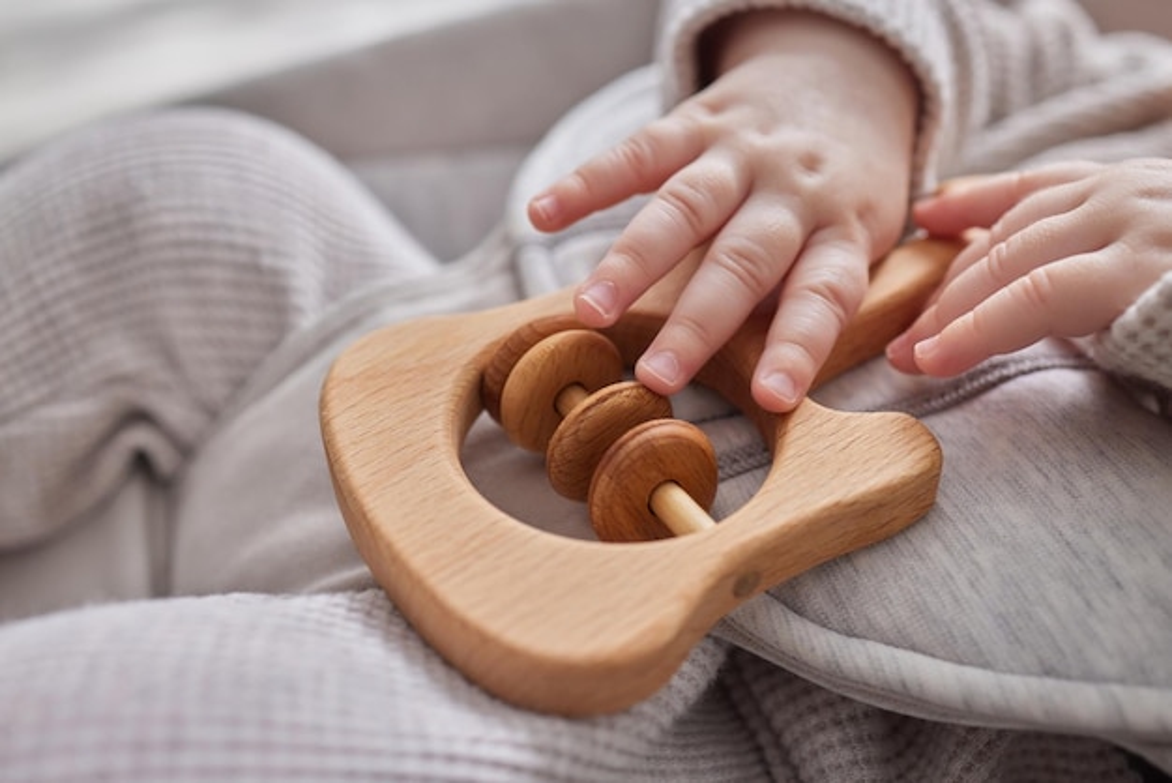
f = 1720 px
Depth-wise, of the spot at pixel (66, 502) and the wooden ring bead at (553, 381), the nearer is the wooden ring bead at (553, 381).
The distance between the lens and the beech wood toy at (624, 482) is 266mm.
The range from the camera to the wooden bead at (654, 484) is 269mm.
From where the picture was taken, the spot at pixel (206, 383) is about 354mm away.
